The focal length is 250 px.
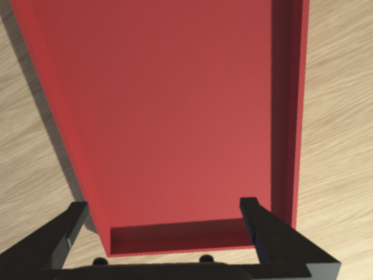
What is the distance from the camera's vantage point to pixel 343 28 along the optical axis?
20.1cm

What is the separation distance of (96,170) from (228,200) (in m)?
0.147

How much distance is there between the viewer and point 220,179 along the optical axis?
26.1cm

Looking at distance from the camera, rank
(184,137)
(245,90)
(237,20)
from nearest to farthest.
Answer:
(237,20) → (245,90) → (184,137)

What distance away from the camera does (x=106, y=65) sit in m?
0.216

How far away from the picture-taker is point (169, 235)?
29.7 centimetres

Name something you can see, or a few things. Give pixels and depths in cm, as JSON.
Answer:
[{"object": "tray", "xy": [173, 106], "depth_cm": 22.9}]

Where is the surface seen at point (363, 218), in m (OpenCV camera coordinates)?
(0.198, 0.088, 0.280)

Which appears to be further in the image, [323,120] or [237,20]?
[323,120]

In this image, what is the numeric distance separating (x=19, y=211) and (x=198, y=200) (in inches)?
8.56

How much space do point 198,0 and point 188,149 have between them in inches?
5.12

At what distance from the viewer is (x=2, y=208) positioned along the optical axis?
0.961 feet

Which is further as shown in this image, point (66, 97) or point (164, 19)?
point (66, 97)

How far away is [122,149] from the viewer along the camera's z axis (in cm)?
25.0

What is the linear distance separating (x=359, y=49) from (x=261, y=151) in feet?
0.382

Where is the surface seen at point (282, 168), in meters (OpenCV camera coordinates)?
(0.098, 0.029, 0.253)

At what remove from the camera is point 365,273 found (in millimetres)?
316
